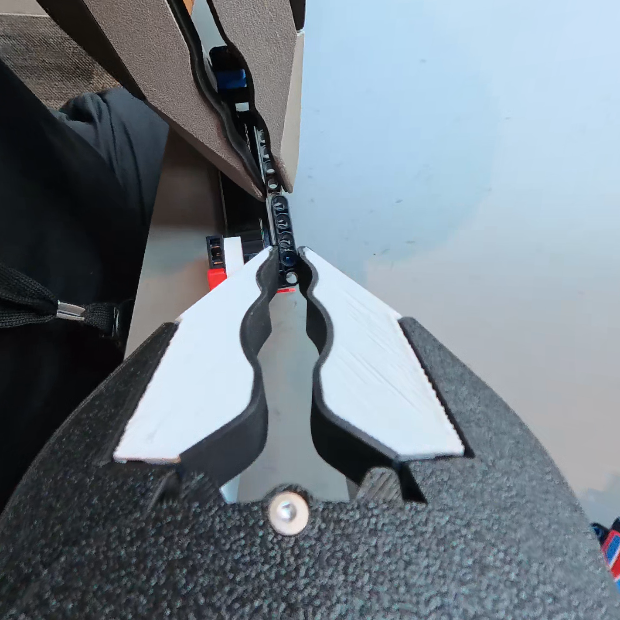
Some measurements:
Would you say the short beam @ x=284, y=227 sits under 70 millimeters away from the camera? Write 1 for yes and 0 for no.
0

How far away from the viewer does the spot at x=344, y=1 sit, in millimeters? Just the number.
194

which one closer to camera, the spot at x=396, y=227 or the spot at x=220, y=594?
spot at x=220, y=594

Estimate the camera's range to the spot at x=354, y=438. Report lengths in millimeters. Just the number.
70

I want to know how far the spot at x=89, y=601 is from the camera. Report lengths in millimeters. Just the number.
44

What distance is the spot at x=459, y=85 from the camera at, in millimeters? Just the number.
189

